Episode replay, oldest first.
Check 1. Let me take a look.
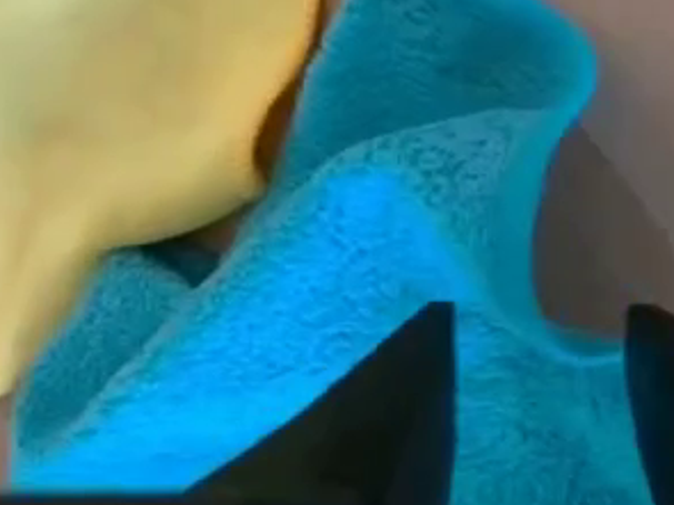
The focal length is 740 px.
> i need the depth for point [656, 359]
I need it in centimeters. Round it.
8
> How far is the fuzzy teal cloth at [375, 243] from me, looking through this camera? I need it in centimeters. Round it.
13
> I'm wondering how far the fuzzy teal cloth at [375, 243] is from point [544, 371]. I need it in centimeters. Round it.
4
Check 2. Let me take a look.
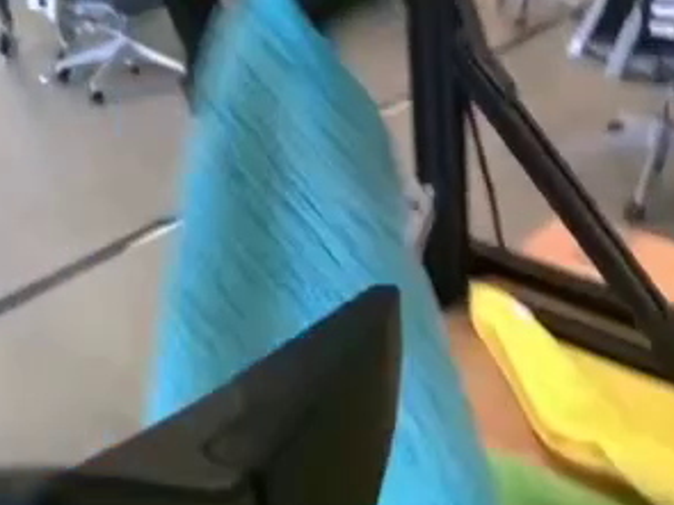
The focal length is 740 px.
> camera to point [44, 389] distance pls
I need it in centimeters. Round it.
204
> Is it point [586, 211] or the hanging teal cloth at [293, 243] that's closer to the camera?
hanging teal cloth at [293, 243]
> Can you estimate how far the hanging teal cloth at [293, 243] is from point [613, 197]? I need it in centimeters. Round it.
237
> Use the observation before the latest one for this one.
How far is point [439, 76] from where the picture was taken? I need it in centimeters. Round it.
14
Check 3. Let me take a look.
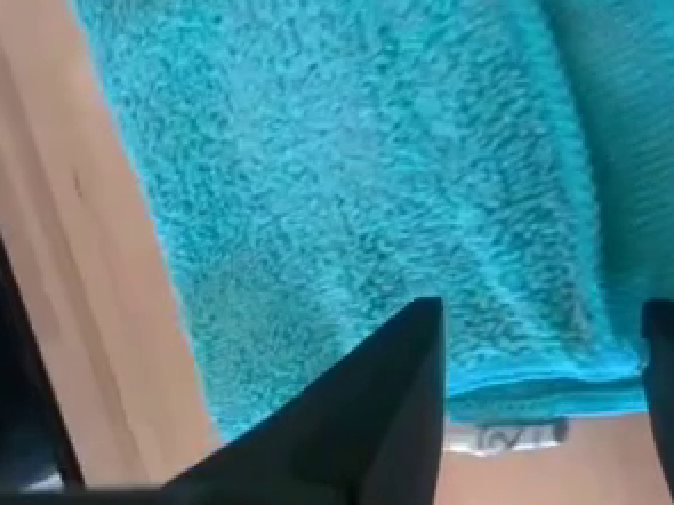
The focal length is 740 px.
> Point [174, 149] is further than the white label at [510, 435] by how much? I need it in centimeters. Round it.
6
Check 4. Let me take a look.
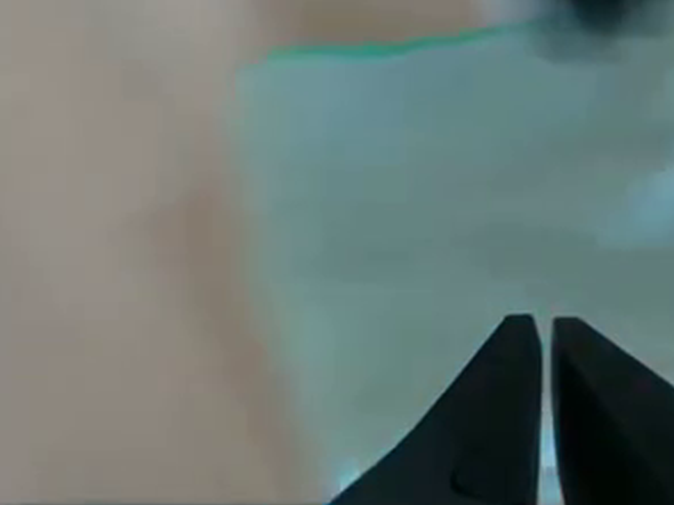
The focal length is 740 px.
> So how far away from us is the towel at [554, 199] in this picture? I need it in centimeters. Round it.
27
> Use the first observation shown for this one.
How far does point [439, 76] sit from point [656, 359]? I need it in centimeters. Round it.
7
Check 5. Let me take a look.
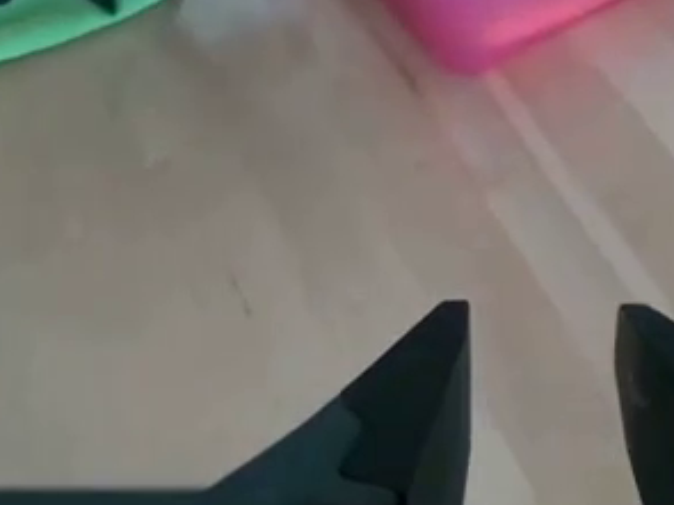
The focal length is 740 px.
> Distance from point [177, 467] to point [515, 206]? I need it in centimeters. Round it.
18
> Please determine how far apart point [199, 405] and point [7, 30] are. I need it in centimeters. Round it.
26
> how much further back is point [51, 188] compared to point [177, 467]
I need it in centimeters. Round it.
9
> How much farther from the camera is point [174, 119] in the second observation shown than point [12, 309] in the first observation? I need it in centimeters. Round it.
322
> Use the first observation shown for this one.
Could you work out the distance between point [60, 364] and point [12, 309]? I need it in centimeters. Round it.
7
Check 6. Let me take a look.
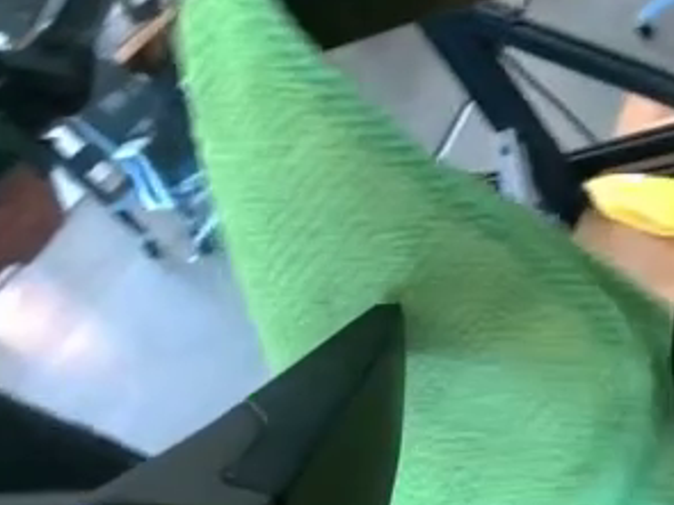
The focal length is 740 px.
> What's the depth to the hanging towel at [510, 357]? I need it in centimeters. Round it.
10
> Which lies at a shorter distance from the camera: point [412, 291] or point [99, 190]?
point [412, 291]
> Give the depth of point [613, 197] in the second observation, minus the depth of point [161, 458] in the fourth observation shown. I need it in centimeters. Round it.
206
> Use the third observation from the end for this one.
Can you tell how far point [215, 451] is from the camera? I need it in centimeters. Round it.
26
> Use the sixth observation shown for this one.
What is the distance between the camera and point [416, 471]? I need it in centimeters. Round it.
11
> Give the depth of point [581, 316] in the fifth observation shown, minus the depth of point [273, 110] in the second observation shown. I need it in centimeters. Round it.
18
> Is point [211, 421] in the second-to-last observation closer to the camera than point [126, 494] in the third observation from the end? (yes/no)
no
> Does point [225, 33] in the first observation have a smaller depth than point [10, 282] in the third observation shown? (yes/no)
yes
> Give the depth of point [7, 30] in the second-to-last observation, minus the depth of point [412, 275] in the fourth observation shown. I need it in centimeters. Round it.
19
